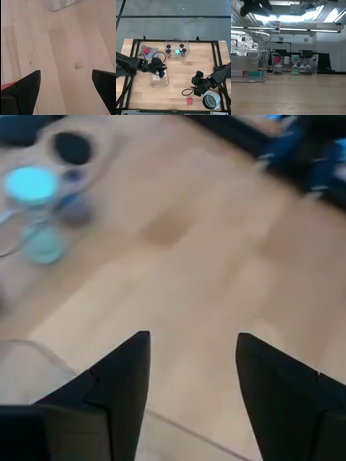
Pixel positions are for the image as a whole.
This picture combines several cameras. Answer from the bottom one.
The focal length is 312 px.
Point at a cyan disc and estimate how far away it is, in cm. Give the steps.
Location: (33, 185)
Edge pixels: (5, 186), (57, 186)
Apparent span = 57 - 5 = 52 px
Real span ≈ 4.5 cm
Distance = focal length * real span / apparent span = 312 * 4.5 / 52 = 27.0 cm
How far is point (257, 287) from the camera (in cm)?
41.3
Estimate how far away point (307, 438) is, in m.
0.063
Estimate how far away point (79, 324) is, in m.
0.331
